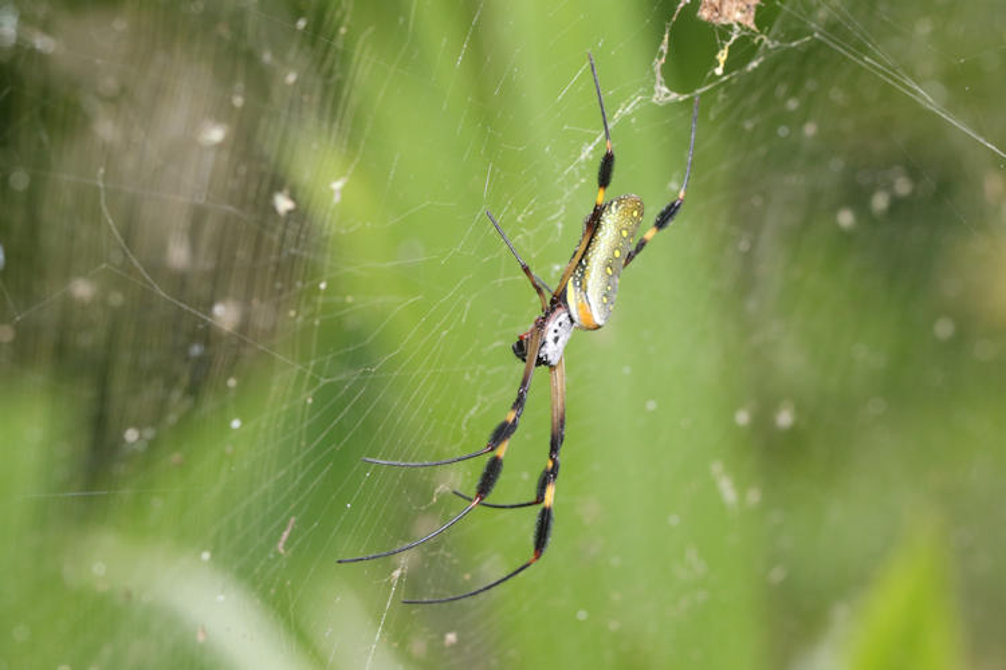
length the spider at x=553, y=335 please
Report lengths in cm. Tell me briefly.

I'd put the spider at x=553, y=335 at 9.3 centimeters.

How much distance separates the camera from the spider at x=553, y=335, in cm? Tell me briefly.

Close to 17.7 centimeters.

